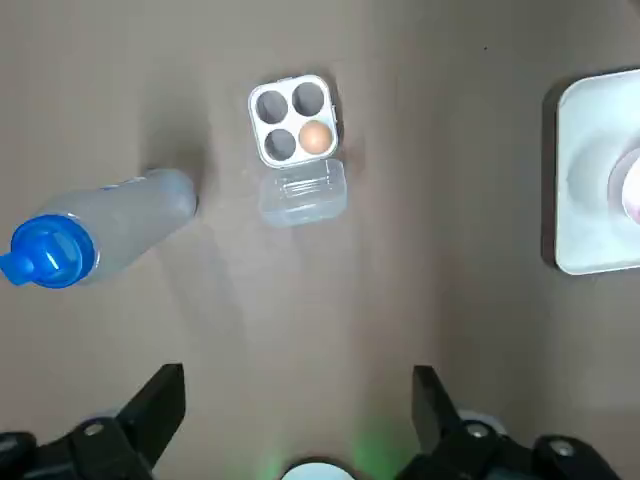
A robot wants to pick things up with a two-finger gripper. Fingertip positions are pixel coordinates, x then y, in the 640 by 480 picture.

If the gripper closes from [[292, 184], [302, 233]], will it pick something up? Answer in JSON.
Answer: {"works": true}

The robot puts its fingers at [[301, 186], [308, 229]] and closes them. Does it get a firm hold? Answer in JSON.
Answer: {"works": true}

